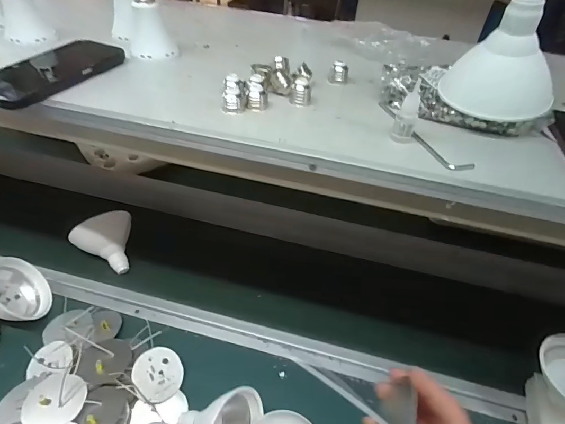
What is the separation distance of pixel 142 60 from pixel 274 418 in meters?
0.520

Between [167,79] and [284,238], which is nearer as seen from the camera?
[167,79]

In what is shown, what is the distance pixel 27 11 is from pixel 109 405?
561 millimetres

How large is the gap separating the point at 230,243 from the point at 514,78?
0.531 m

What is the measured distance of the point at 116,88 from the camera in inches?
16.95

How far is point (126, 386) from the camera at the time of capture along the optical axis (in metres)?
0.512

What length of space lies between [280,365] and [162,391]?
181 millimetres

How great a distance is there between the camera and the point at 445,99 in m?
0.406

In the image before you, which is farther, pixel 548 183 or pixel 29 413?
pixel 29 413

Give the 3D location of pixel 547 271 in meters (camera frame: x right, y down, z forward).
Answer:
(0.430, 0.096, 0.558)

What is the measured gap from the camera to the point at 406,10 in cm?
193.3

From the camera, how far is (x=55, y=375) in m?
0.514

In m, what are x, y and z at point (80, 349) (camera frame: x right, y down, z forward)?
(-0.310, 0.210, 0.551)

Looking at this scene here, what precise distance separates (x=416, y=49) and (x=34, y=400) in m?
0.728

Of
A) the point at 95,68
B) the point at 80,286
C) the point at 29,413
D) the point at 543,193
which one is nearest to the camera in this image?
the point at 543,193

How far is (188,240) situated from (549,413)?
661 mm

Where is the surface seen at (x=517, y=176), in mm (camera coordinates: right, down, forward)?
(234, -35, 345)

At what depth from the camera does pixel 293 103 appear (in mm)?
415

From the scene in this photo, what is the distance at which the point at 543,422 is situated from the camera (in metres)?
0.500

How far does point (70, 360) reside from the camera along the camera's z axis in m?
0.533

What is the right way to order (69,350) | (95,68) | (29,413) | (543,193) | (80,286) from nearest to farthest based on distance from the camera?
(543,193), (95,68), (29,413), (69,350), (80,286)

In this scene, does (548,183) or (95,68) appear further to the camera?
(95,68)

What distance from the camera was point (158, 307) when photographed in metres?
0.670
